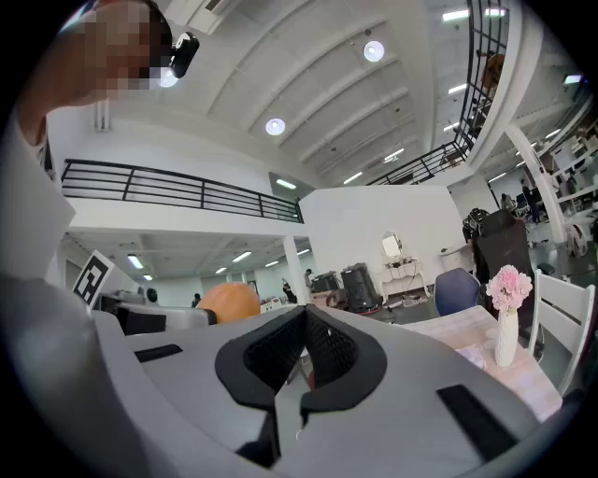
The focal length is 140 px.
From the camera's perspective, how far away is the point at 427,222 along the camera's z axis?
7.735ft

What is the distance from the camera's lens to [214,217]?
2.370 meters

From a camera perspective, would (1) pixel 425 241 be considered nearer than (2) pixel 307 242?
Yes

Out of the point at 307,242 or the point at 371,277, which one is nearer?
the point at 371,277

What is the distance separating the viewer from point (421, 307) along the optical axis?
180.0 cm

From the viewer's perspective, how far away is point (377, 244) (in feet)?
9.675

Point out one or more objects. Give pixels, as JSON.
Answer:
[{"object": "food", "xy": [230, 302]}]

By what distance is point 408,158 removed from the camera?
560.3cm

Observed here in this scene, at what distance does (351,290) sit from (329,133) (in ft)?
17.007

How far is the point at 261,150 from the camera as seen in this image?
4.111m

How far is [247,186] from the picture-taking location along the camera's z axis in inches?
132.92

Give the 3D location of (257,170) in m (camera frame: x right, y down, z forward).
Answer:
(-1.359, -1.951, 3.790)

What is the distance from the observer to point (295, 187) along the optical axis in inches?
215.61

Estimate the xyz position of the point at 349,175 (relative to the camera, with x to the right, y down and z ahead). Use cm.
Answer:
(229.5, -305.6, 654.9)

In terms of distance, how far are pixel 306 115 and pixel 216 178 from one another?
3349mm

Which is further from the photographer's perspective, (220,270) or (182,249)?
(220,270)

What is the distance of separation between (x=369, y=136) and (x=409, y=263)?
5098 mm

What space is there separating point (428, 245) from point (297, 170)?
15.949ft
